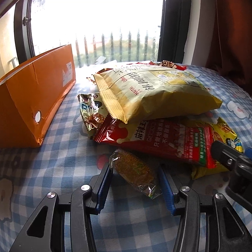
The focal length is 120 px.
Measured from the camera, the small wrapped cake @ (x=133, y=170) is 4in away.
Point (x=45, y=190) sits 4in from the camera.
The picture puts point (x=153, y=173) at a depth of 4in.
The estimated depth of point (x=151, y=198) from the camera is 4in.
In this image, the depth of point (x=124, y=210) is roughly 4in.
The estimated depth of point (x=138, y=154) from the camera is 5in.
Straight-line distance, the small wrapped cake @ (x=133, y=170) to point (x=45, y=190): 4in.
